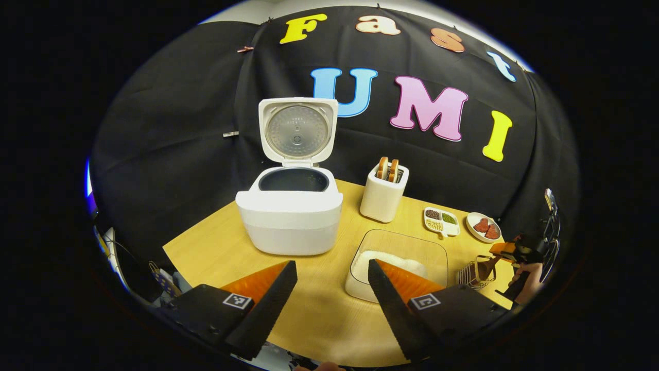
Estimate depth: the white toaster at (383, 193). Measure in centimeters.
Roughly 48.1 cm from the viewpoint.
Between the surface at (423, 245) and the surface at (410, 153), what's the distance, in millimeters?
Just about 504 mm.
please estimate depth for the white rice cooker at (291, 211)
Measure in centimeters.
It's about 29.0 cm away.
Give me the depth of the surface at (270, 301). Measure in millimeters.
78 mm from the camera.
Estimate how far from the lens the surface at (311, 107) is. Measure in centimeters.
Estimated at 42.2 cm.
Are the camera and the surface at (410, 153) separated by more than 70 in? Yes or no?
no
